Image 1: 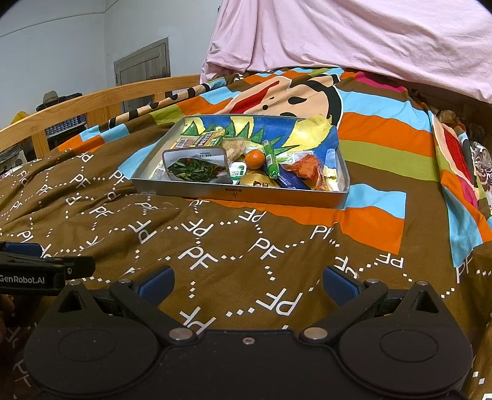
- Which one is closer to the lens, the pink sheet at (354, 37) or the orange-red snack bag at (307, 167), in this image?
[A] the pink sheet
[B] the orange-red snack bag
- [B] the orange-red snack bag
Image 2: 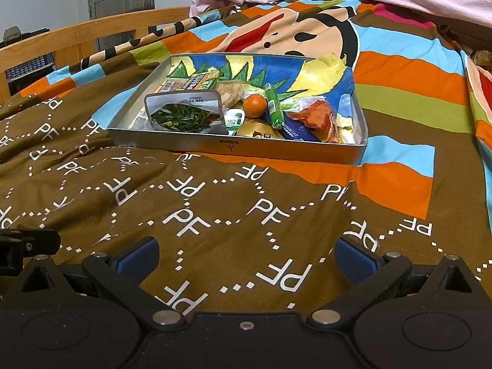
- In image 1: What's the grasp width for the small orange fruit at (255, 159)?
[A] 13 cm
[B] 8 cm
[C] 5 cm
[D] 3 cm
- [D] 3 cm
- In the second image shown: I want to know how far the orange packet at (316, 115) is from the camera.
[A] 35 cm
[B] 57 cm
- [A] 35 cm
